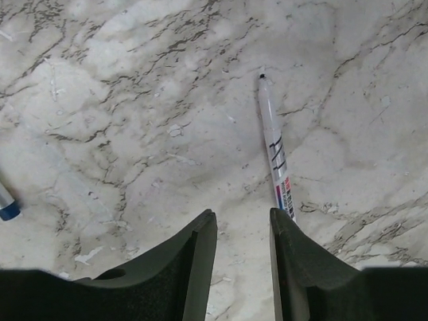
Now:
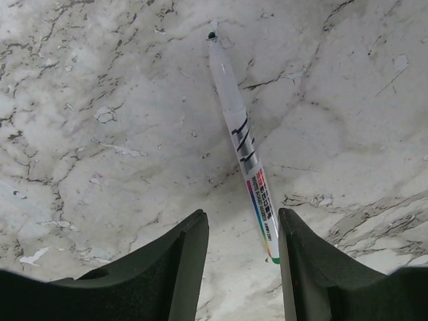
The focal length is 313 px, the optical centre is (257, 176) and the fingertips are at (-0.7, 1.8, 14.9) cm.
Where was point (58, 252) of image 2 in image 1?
[110, 251]
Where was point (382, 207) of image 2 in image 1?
[375, 215]
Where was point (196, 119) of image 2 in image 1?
[242, 137]
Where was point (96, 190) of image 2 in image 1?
[155, 193]
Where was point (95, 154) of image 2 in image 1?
[161, 161]
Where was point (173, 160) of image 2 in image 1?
[219, 169]
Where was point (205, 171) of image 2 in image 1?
[243, 179]
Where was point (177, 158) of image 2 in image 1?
[223, 168]
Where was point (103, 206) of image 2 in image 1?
[157, 208]
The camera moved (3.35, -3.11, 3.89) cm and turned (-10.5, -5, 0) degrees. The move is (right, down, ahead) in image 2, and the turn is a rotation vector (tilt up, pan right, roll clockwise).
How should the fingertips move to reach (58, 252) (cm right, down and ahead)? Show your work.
In image 1: (110, 251)
Lens distortion: small
Corrected for the turn = (110, 251) rotated by (10.5, 5, 0) degrees = (145, 191)
Disparity in x = 145 − 58 = 87 px
Pixels from centre = 145 − 257 = -112 px
Depth = (focal length × move right − pixels from centre × move ahead) ÷ disparity = (313 × 3.35 − (-112) × 3.89) ÷ 87 = (1048.55 − (-435.68)) ÷ 87 = 1484.23 ÷ 87 = 17.1 cm
Right of the camera = (x − centre x) × depth ÷ focal length = (58 − 257) × 17.1 ÷ 313 = -10.9 cm
Down from the camera = (y − centre y) × depth ÷ focal length = (252 − 176) × 17.1 ÷ 313 = 4.2 cm
From the fingertips = (right, down, depth) − fingertips = (-10.9, 4.2, 17.1) − (-0.7, 1.8, 14.9) = (-10.2, 2.4, 2.2) cm
Between the fingers? no
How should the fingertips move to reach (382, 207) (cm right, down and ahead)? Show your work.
In image 1: (375, 215)
Lens distortion: small
Corrected for the turn = (375, 215) rotated by (10.5, 5, 0) degrees = (407, 158)
Disparity in y = 158 − 207 = -49 px
Pixels from centre = 158 − 176 = -18 px
Depth = (focal length × move down − pixels from centre × move ahead) ÷ disparity = (313 × (-3.11) − (-18) × 3.89) ÷ (-49) = (-973.43 − (-70.02)) ÷ (-49) = -903.41 ÷ (-49) = 18.4 cm
Right of the camera = (x − centre x) × depth ÷ focal length = (382 − 257) × 18.4 ÷ 313 = 7.3 cm
Down from the camera = (y − centre y) × depth ÷ focal length = (207 − 176) × 18.4 ÷ 313 = 1.8 cm
From the fingertips = (right, down, depth) − fingertips = (7.3, 1.8, 18.4) − (-0.7, 1.8, 14.9) = (8.0, 0.0, 3.5) cm
Between the fingers? no
